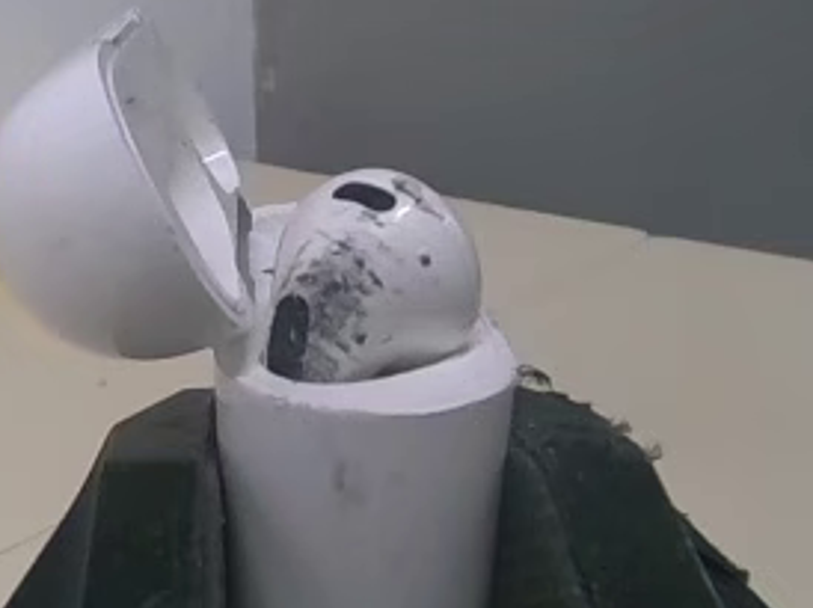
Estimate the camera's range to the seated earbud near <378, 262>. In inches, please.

2.9 in

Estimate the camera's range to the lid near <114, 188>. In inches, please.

2.7 in

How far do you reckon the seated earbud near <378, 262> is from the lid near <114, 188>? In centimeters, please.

1.7 cm

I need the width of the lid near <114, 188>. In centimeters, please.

1.7 cm

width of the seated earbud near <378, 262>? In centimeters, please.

1.3 cm

